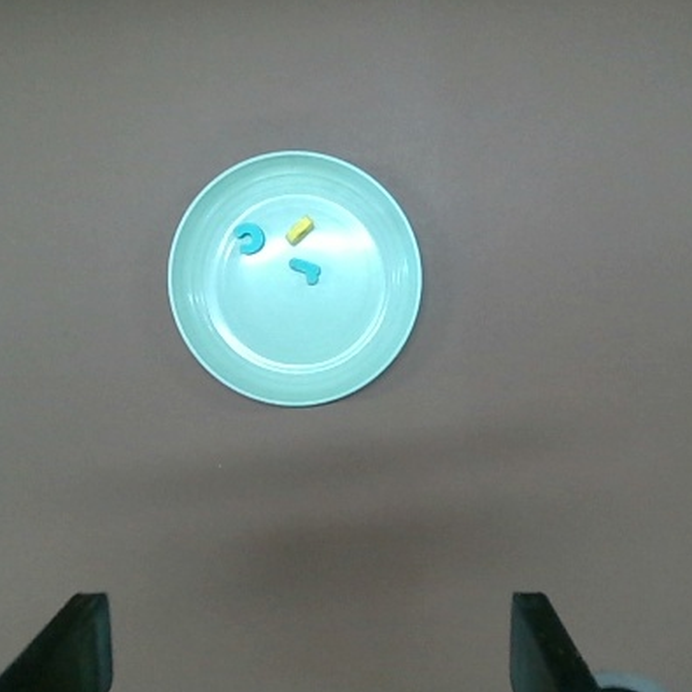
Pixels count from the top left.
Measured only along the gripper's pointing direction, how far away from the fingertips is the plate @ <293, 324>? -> In the pointing direction, the distance still to close between the jaws and the plate @ <293, 324> is 39.2 cm.
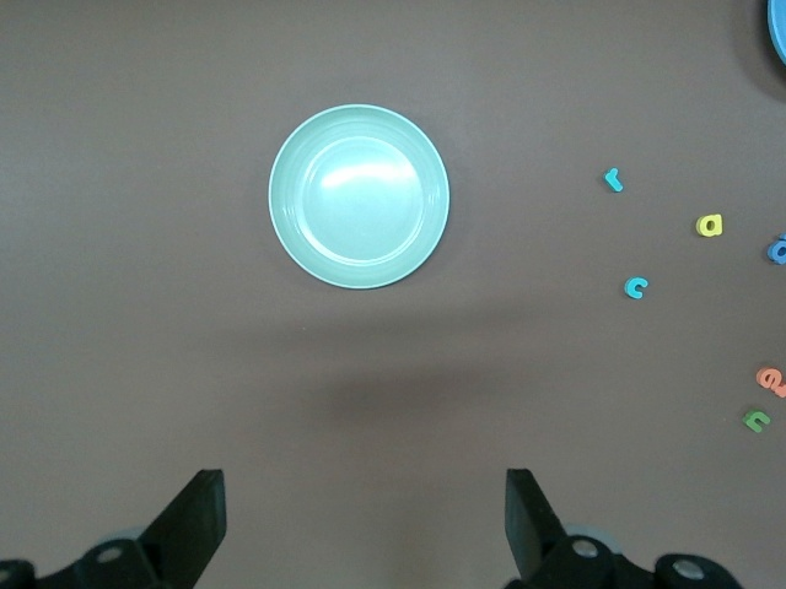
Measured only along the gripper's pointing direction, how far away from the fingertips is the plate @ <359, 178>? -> In the pointing direction, the distance still to close between the jaws and the plate @ <359, 178> is 38.6 cm.
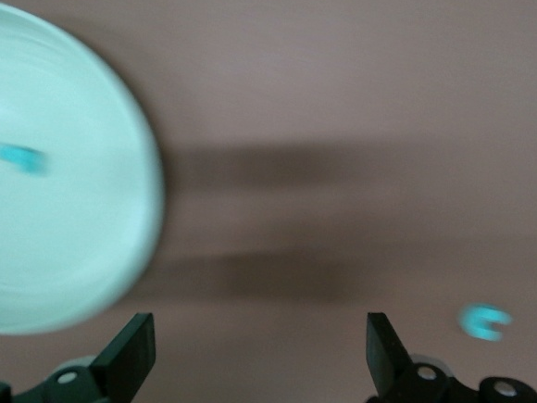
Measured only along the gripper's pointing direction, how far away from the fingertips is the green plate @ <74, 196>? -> In the pointing direction, the distance still to close between the jaws and the green plate @ <74, 196> is 6.9 cm.
